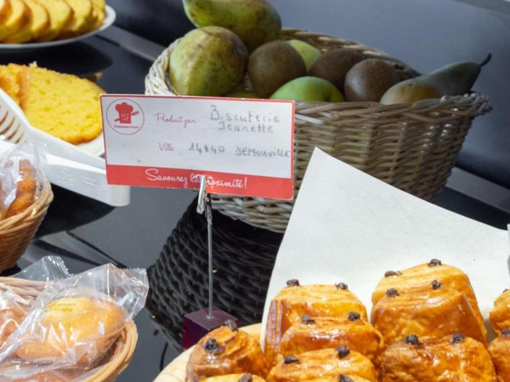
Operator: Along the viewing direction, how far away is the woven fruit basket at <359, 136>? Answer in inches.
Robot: 43.3 in.
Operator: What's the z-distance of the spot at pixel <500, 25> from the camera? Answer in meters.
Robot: 1.256 m.
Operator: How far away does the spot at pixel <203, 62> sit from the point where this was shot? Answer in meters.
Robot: 1.197 m.
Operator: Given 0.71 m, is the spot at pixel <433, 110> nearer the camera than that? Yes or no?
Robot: No.
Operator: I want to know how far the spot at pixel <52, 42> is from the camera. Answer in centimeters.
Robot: 161.0 cm.
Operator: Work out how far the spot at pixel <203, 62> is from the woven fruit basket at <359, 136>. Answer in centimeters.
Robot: 15.9 cm.
